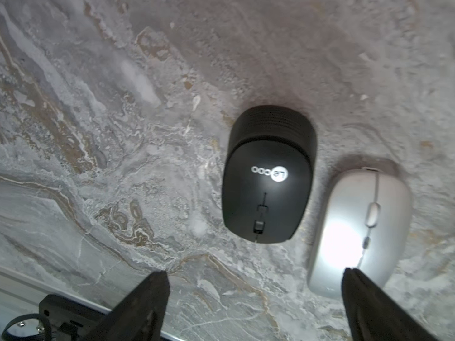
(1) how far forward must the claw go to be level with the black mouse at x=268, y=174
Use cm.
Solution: 4.2 cm
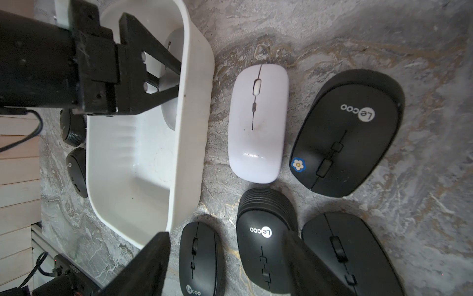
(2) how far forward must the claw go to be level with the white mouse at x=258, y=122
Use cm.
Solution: 8.6 cm
